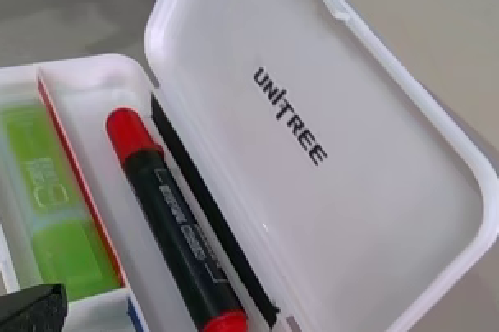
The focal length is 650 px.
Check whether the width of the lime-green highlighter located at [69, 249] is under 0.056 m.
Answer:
Yep
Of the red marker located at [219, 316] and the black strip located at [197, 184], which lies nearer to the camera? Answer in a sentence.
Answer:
Of the two, the red marker located at [219, 316] and the black strip located at [197, 184], the one nearest the camera is the red marker.
